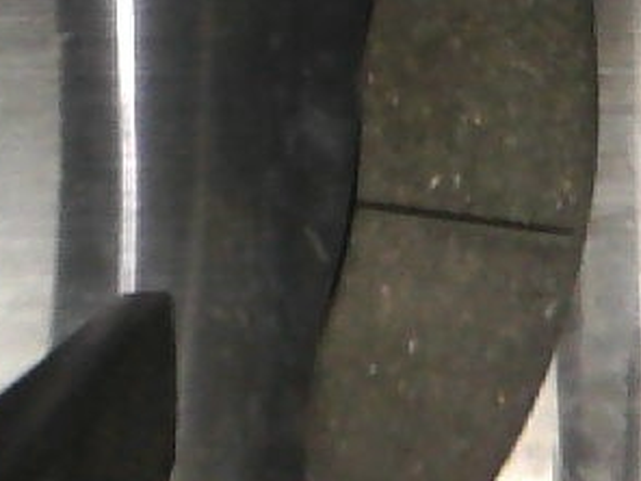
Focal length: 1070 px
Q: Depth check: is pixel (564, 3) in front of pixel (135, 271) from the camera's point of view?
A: Yes
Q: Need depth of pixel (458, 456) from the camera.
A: Approximately 167 mm
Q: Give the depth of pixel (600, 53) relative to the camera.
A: Approximately 153 mm
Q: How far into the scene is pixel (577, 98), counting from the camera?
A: Approximately 147 mm
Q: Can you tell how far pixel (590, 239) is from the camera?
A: Approximately 162 mm
